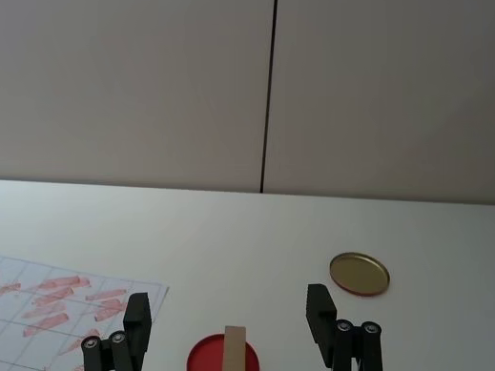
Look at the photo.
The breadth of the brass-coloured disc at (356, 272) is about 6.6 centimeters.
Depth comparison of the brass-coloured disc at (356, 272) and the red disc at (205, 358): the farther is the brass-coloured disc.
